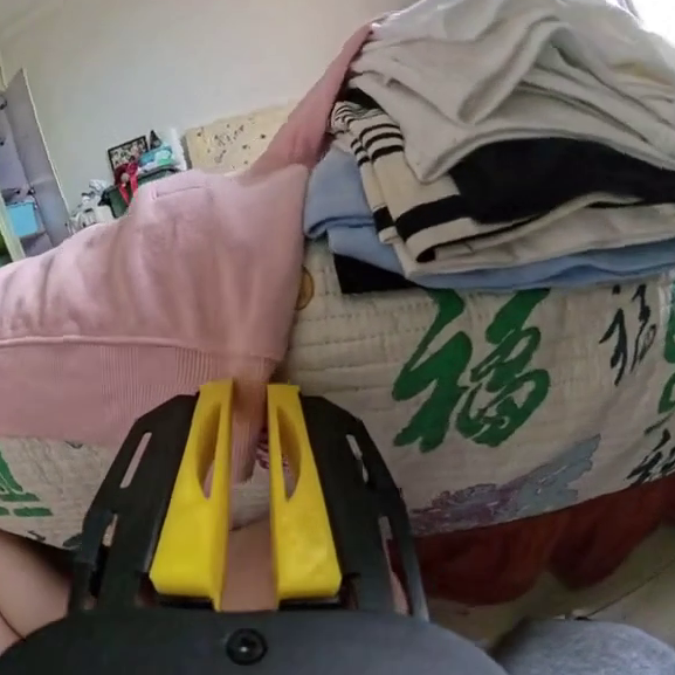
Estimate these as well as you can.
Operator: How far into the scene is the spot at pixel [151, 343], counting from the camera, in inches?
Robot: Its depth is about 6.0 inches.
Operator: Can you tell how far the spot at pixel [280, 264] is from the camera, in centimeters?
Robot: Approximately 15.6 centimeters.
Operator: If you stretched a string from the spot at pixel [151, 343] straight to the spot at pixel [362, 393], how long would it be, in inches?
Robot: 4.6 inches
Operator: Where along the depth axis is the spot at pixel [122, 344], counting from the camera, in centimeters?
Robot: About 15.0 centimeters from the camera.
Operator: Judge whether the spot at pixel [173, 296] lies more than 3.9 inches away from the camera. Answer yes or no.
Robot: yes
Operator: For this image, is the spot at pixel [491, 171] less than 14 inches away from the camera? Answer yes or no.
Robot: yes
